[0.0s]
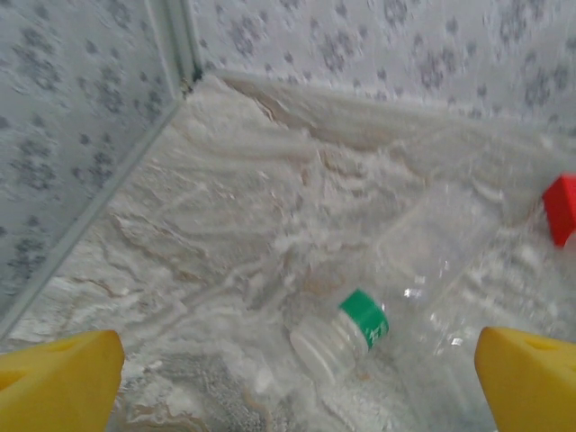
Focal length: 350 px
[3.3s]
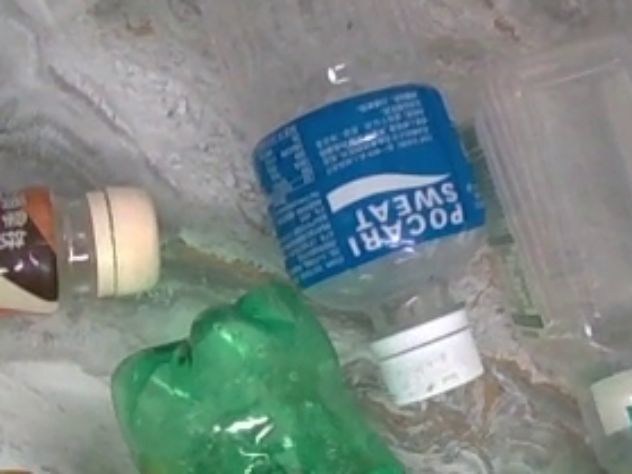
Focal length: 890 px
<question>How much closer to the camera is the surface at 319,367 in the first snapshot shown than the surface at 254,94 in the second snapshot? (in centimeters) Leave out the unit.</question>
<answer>6.7</answer>
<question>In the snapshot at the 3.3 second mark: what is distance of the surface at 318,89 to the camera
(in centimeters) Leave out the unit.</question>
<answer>26.1</answer>
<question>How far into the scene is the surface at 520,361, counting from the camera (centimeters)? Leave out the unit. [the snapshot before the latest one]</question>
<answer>7.5</answer>
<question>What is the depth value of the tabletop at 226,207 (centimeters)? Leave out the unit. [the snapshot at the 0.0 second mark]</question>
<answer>31.6</answer>
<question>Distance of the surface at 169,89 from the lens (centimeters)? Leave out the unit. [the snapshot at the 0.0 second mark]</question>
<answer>46.7</answer>
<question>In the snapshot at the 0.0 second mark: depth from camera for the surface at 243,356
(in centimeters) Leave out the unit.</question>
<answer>24.0</answer>
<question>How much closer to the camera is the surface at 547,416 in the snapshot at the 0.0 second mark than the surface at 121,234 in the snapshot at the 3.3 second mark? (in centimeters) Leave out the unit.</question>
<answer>20.3</answer>
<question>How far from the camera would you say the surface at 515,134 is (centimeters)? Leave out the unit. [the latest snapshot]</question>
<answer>26.4</answer>
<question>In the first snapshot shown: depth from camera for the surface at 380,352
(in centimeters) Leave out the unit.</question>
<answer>24.3</answer>
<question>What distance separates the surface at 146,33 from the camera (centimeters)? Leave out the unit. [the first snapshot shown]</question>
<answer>40.4</answer>
